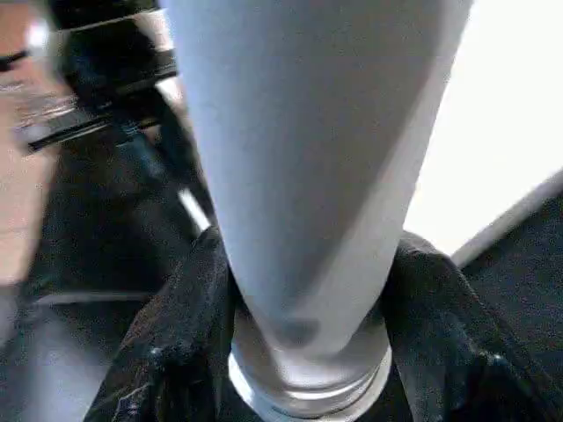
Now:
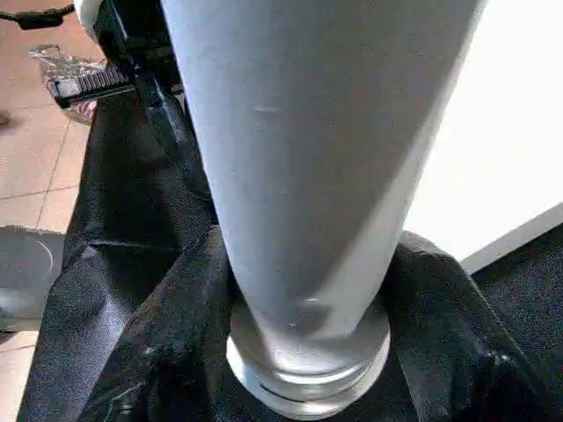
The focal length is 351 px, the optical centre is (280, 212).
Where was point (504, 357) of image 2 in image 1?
on the gripper
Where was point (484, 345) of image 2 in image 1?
on the gripper
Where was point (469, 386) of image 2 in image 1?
on the gripper
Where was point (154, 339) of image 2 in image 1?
on the gripper
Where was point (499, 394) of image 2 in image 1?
on the gripper
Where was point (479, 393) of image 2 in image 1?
on the gripper
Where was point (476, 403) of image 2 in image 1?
on the gripper
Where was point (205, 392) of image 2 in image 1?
on the gripper
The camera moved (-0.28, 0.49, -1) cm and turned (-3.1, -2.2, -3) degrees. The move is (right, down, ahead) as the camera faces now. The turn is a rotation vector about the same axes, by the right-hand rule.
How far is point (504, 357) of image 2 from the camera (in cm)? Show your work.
In image 1: it moves with the camera, so can't triangulate
Depth ≈ 5.6 cm
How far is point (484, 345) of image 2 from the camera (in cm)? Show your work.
In image 1: it moves with the camera, so can't triangulate
Depth ≈ 5.8 cm
